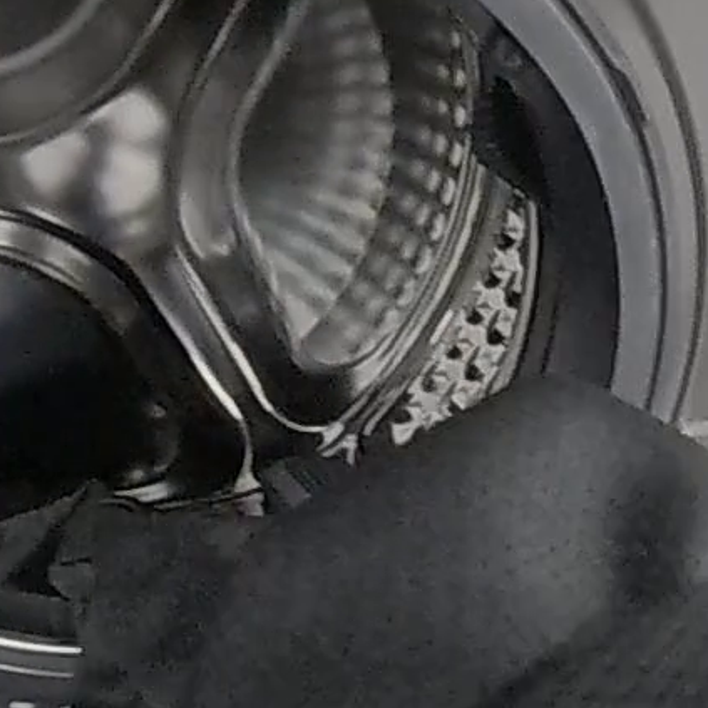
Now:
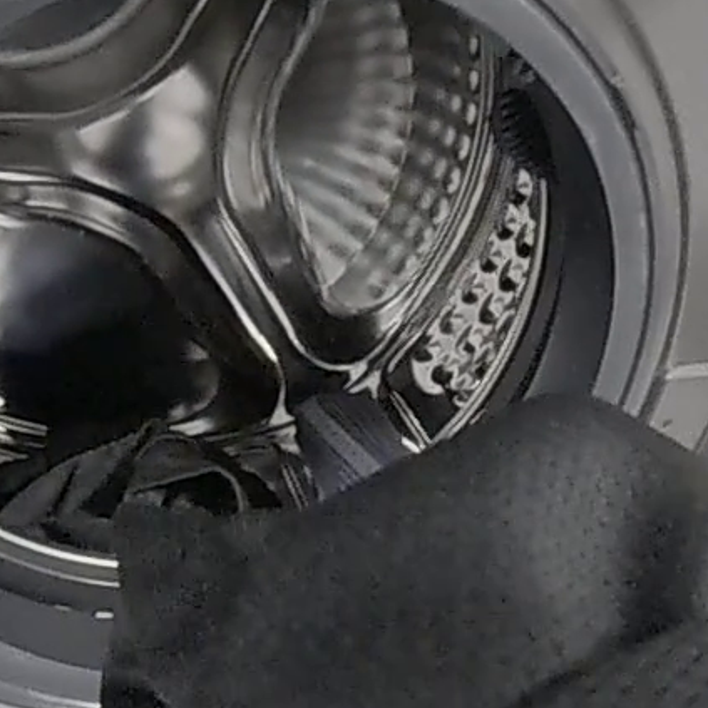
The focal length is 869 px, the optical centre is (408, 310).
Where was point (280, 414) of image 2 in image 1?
[245, 479]
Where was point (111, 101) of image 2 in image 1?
[56, 123]
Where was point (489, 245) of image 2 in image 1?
[476, 295]
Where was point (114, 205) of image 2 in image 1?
[68, 245]
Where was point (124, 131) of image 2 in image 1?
[78, 165]
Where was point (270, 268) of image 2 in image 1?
[234, 318]
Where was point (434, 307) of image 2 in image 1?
[415, 363]
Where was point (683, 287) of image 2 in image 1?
[700, 321]
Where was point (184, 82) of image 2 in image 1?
[137, 106]
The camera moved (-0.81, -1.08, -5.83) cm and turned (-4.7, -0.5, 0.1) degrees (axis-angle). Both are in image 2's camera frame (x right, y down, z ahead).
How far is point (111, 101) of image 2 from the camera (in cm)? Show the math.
In image 1: (56, 123)
Lens distortion: too large to triangulate
Depth by eye ≈ 49.0 cm
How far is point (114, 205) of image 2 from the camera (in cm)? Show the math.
In image 1: (68, 245)
Lens distortion: too large to triangulate
Depth by eye ≈ 52.7 cm
